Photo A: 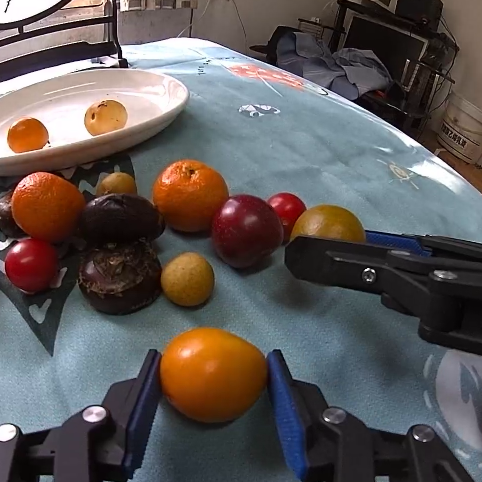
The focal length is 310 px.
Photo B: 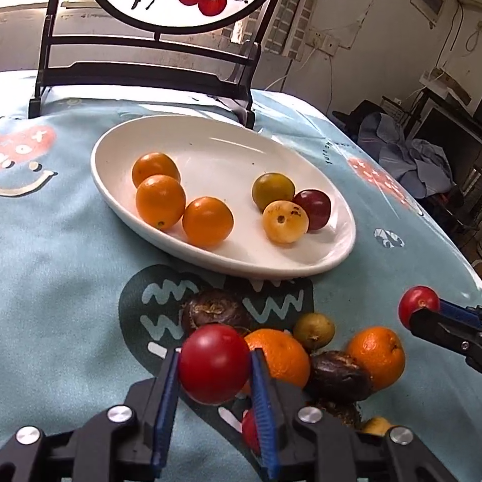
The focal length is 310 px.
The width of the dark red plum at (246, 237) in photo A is four centimetres.
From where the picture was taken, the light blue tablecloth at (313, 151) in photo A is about twenty-six centimetres away.
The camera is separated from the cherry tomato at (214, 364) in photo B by eleven centimetres.
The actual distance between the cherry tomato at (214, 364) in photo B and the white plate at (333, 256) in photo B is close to sixteen centimetres.
